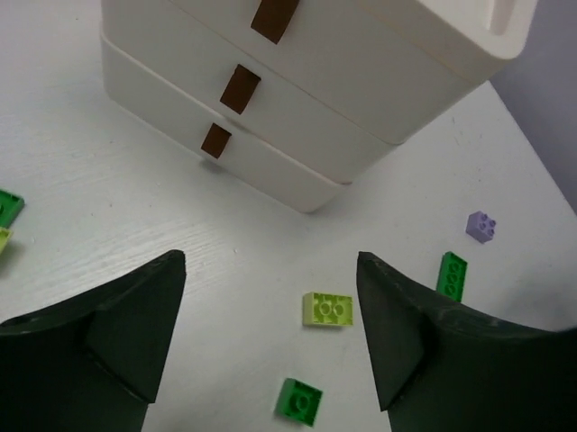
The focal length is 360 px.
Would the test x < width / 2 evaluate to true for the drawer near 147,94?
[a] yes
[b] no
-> [a]
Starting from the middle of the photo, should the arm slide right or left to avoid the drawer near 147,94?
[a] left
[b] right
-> [b]
